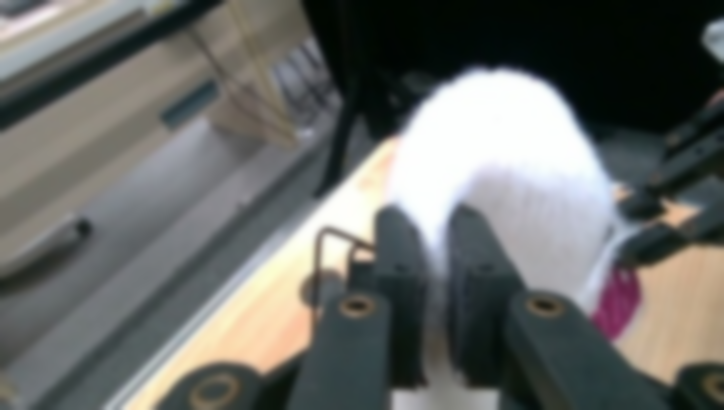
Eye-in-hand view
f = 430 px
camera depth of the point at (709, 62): 1017mm
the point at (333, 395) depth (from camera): 53mm
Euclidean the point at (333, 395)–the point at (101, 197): 2057mm
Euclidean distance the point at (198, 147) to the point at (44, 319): 847mm
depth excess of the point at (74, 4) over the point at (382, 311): 1033mm
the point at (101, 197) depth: 1812mm
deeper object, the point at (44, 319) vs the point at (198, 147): the point at (198, 147)
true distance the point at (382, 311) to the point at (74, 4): 1357mm
